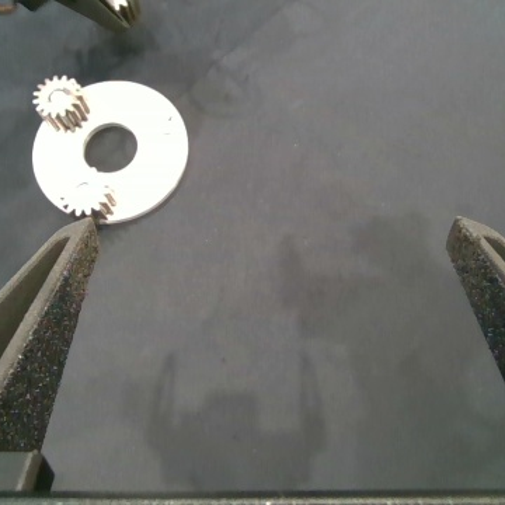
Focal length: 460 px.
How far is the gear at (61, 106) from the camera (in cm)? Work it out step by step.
Physical size ≈ 4.6 cm
Edge pixels: (50, 79), (71, 130)
Size in the image = √((71 − 50)² + (130 − 79)²) = 55 px
Depth = focal length × physical size / size in the image = 460 × 4.6 / 55 = 38.5 cm
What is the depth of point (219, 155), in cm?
40.8
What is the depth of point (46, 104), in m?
0.390
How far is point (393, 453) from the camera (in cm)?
33.9
